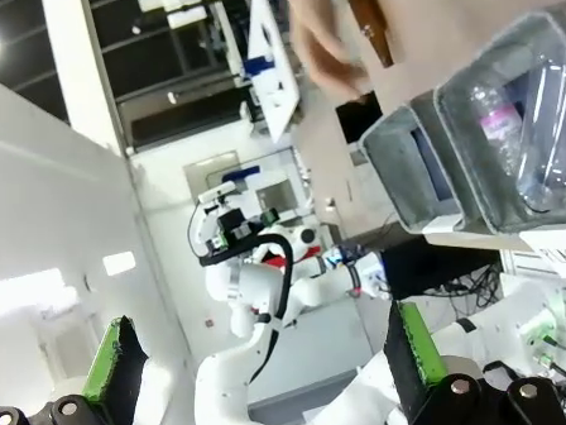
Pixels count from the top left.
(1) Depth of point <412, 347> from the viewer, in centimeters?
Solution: 11.4
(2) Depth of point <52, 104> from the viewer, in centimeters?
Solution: 469.3
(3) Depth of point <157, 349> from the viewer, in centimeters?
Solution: 427.4
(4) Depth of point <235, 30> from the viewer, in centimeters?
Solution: 449.6
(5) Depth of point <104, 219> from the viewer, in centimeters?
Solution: 418.1
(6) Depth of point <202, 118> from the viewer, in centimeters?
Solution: 519.0
